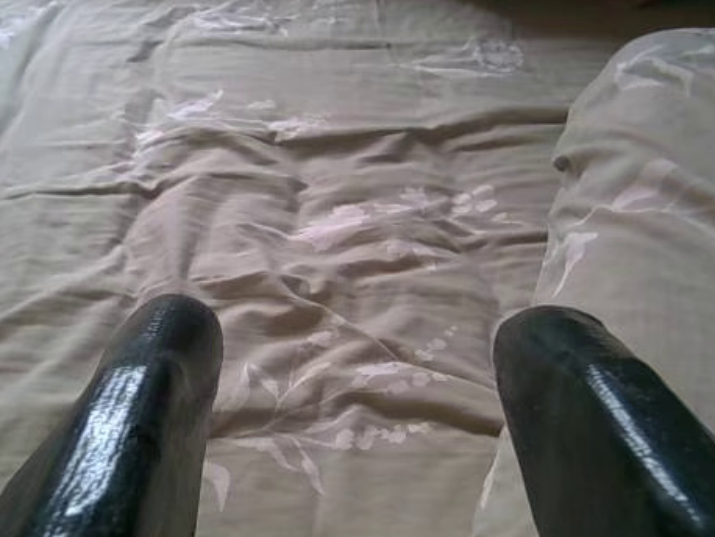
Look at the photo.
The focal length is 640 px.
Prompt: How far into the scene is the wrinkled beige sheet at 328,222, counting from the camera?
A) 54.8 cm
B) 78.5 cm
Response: A

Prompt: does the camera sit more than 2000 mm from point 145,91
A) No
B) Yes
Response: A

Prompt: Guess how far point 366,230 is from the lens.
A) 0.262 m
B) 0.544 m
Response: B

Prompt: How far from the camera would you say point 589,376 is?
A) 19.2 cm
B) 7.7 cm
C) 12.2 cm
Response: B

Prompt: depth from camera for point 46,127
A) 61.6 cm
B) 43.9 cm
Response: A

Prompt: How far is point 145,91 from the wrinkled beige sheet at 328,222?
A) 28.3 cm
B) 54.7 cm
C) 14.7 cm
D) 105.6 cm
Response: A

